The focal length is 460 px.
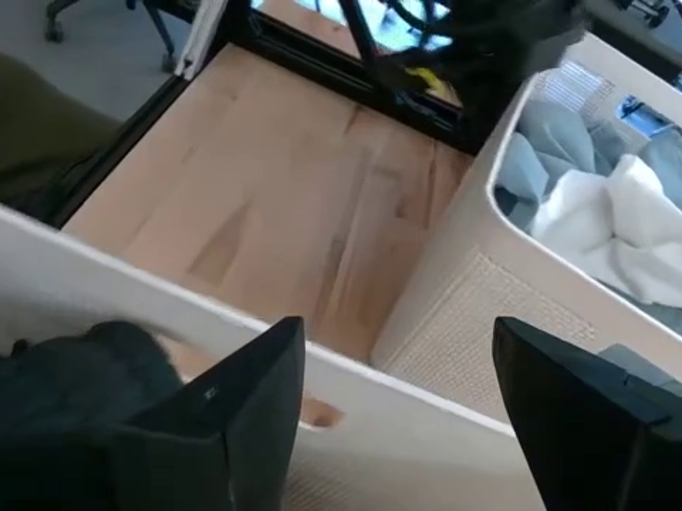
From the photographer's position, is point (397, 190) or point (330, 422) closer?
point (330, 422)

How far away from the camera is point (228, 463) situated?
0.06 meters

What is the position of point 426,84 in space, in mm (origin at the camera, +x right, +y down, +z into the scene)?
(71, -140, 373)

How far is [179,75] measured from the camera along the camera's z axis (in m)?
0.58

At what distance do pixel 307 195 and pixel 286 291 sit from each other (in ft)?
0.45

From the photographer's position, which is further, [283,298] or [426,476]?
[283,298]

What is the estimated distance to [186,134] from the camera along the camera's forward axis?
0.52 meters

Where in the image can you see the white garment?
(641,234)

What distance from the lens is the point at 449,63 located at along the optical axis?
36.5cm

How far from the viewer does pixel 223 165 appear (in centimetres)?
51.2

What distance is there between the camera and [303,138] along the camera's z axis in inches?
23.14

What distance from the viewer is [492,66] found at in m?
0.35

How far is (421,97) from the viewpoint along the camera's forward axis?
67.5cm

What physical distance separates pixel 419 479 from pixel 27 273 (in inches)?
6.81

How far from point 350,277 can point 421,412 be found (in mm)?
314

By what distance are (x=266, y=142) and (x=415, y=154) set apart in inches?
8.46

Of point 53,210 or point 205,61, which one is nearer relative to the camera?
point 53,210

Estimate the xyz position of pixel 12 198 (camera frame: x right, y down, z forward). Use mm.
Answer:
(-289, -51, 418)
